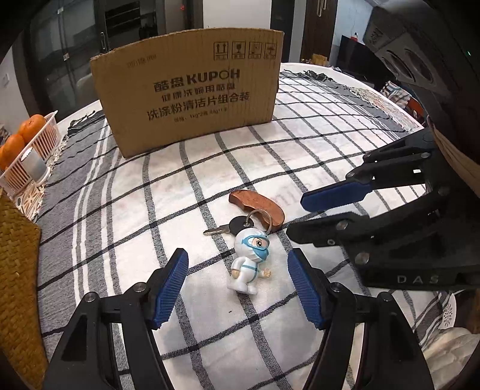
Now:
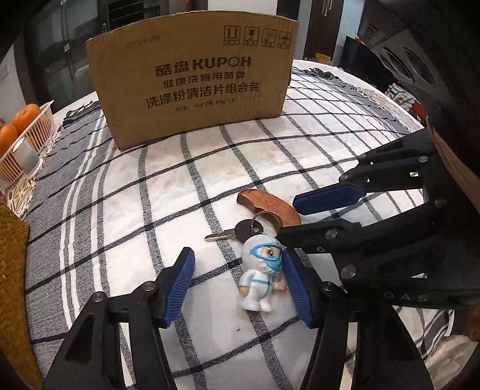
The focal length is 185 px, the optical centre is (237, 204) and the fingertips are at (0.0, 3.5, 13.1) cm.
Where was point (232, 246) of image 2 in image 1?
[225, 239]
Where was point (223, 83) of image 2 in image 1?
[215, 95]
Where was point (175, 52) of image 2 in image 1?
[171, 69]
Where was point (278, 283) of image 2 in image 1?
[264, 271]
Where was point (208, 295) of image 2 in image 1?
[204, 281]
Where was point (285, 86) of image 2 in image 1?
[274, 93]
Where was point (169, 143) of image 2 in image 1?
[169, 151]
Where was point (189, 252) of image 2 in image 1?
[182, 253]
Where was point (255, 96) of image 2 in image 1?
[246, 104]
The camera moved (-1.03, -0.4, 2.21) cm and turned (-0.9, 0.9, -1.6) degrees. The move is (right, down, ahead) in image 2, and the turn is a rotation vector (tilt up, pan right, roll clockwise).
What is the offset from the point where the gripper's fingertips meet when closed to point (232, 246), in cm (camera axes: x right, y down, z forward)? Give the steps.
Same point in image 1: (225, 239)
Lens distortion: small
Without the rotation = (225, 239) rotated by (0.9, -0.9, 1.6) degrees = (221, 236)
Disparity in x = 221 − 232 = -11 px
Pixels from centre = 221 − 237 = -16 px
Depth = (focal length × move right − pixels from centre × move ahead) / disparity = (185 × (-1.03) − (-16) × 2.21) / (-11) = (-190.55 − (-35.36)) / (-11) = -155.19 / (-11) = 14.1 cm
Right of the camera ≈ -0.4 cm
Down from the camera ≈ 3.4 cm
Offset = (right, down, depth) − fingertips = (-0.4, 3.4, 14.1) − (0.0, 3.5, 13.1) = (-0.4, -0.1, 1.0) cm
If I closed now, would that point be between the fingertips? maybe
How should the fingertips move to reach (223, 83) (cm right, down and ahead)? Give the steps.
Same point in image 1: (215, 95)
Lens distortion: too large to triangulate
Depth by eye ≈ 17.5 cm
Right of the camera ≈ -1.7 cm
Down from the camera ≈ -13.5 cm
Offset = (right, down, depth) − fingertips = (-1.7, -13.5, 17.5) − (0.0, 3.5, 13.1) = (-1.7, -17.0, 4.4) cm
If I closed now, would that point be between the fingertips? no
